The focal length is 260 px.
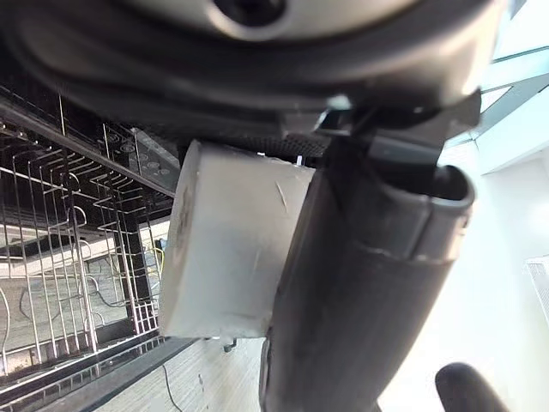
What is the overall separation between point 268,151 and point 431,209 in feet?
0.163

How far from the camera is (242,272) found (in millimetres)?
83

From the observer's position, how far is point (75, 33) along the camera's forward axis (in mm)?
43

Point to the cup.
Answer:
(225, 248)

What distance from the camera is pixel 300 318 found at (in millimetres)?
68

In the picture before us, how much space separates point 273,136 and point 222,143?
0.94 inches

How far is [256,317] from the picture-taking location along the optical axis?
85 mm

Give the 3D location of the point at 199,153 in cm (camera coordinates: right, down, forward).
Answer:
(-2.6, -1.9, 7.8)

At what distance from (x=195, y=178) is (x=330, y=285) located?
50mm

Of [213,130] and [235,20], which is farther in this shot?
[213,130]

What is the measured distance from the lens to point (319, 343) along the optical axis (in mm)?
65

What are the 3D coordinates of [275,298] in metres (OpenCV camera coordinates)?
(-0.003, 0.026, 0.082)

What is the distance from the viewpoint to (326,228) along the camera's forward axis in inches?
2.35

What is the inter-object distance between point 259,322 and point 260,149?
56 millimetres

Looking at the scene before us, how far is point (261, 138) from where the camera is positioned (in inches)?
2.78

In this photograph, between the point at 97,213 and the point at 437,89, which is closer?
the point at 437,89

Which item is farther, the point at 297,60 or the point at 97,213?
the point at 97,213

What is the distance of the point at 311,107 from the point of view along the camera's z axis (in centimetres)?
5.3
